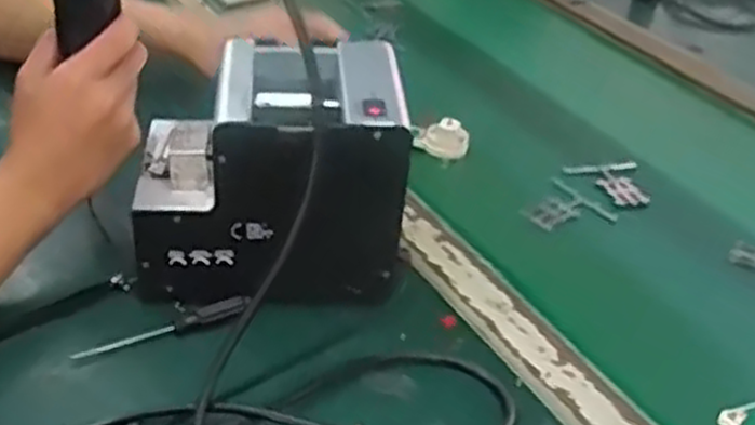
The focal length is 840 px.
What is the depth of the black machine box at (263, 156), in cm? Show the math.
Endpoints: (139, 174), (409, 174)
Actual size ≈ 19.0 cm
Apparent size = 409 − 139 = 270 px
Distance from the camera = focal length × actual size / apparent size = 840 × 19.0 / 270 = 59.1 cm
